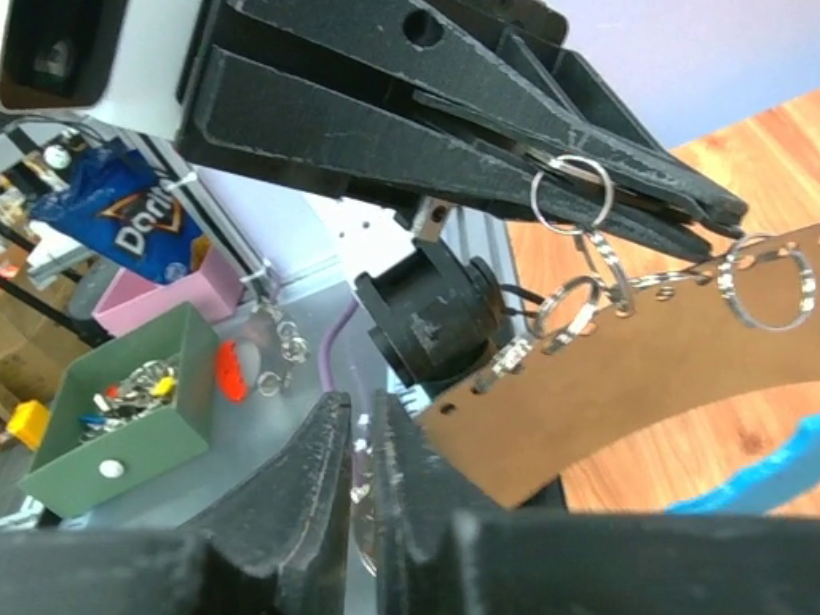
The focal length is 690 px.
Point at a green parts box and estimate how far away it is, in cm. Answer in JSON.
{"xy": [85, 472], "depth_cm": 66.3}
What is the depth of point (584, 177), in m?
0.155
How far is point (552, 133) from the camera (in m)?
0.154
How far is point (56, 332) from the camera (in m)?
2.832
